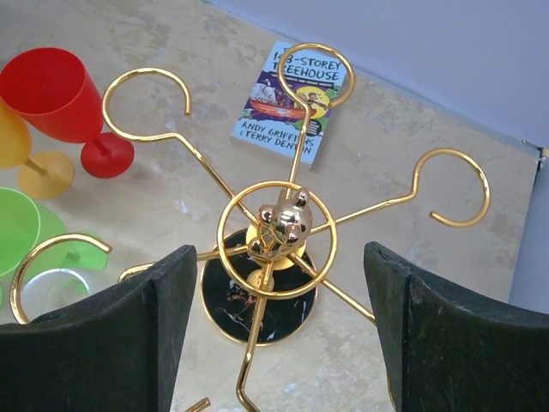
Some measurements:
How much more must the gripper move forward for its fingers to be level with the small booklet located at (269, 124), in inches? 13.6 in forward.
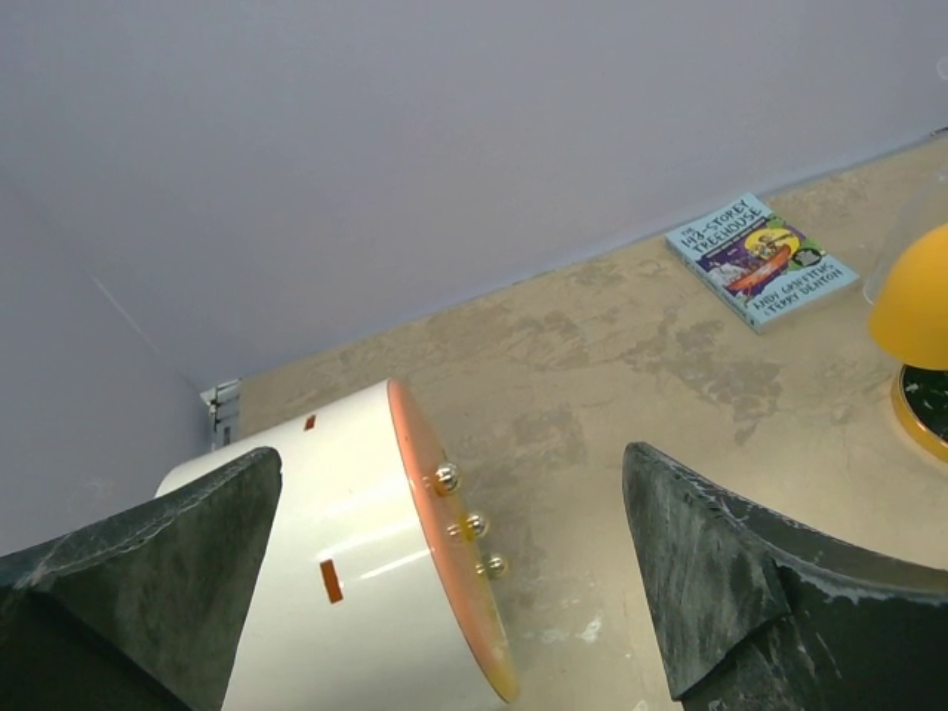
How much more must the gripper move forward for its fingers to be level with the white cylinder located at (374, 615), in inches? 0.9 in forward.
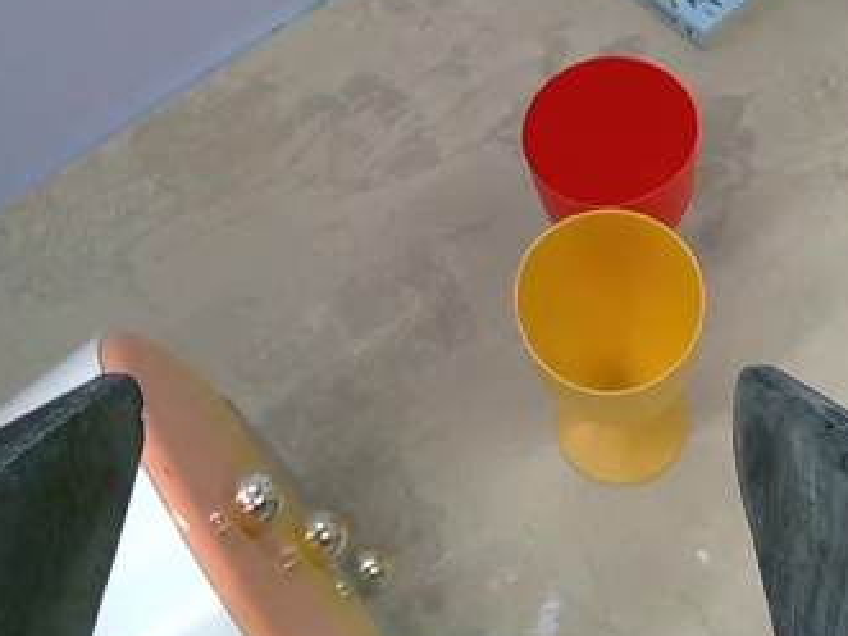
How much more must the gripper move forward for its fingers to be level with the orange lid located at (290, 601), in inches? 2.1 in forward.
